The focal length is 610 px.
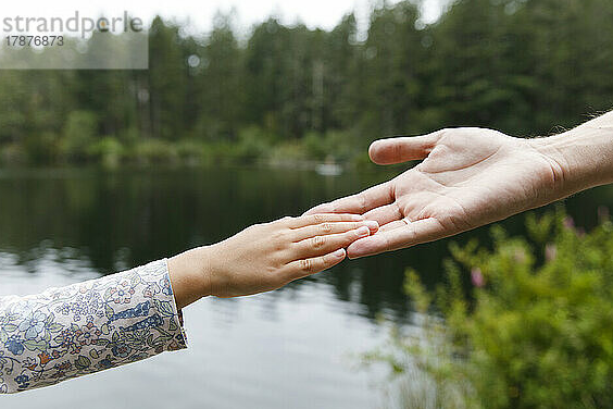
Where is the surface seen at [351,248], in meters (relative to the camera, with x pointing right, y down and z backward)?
(0.09, 0.08, -1.17)

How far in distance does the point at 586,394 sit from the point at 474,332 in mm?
701

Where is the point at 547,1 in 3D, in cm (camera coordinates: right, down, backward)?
(963, -811, -2427)

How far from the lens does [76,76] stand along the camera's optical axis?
30669 mm

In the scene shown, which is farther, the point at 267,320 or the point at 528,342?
the point at 267,320

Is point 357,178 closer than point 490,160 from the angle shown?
No

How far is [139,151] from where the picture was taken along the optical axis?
30430mm

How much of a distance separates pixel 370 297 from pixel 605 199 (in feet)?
35.3

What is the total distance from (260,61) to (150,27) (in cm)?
636

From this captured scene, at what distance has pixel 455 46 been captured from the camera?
22.8 metres

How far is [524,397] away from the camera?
321cm

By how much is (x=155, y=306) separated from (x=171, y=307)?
3 cm

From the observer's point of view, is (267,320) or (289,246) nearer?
(289,246)

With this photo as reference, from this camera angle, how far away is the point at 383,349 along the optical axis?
8540 millimetres

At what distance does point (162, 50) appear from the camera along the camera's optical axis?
32523 millimetres

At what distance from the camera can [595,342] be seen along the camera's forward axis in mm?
3056

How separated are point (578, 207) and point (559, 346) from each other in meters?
15.3

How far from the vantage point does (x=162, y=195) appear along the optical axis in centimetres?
2065

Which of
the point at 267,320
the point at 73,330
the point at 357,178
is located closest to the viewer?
the point at 73,330

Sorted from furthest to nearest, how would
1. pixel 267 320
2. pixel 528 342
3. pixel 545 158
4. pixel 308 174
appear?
pixel 308 174 > pixel 267 320 > pixel 528 342 > pixel 545 158

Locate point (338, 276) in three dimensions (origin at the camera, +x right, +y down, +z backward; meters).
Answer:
(0.66, 1.48, -12.47)

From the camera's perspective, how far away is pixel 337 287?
1172 cm

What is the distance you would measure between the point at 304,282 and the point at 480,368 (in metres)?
9.17
